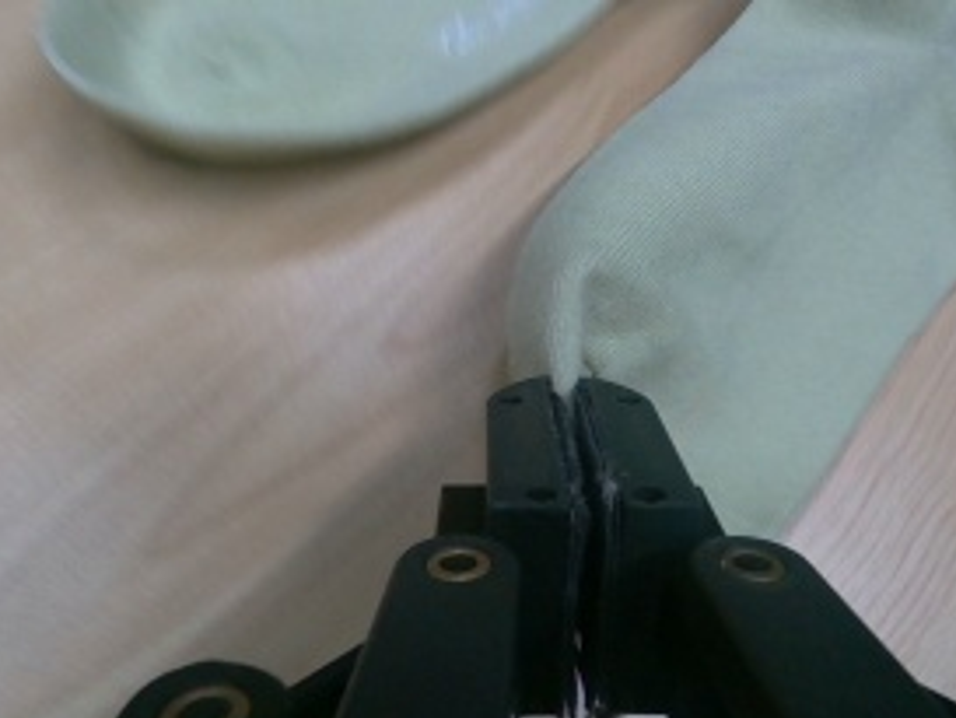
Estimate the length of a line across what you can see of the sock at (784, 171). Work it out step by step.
True size ≈ 7.1 cm
Endpoints: (683, 77), (932, 308)
Size in the image = √((932 - 683)² + (308 - 77)²) = 340 px
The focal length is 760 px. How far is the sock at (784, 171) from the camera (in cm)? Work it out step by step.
Distance = focal length · true size / size in the image = 760 · 7.1 / 340 = 15.9 cm
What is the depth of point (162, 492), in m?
0.11
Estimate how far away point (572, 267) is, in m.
0.12
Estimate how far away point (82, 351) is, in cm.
12.0
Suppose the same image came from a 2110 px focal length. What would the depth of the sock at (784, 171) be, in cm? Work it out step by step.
Distance = focal length · true size / size in the image = 2110 · 7.1 / 340 = 44.1 cm
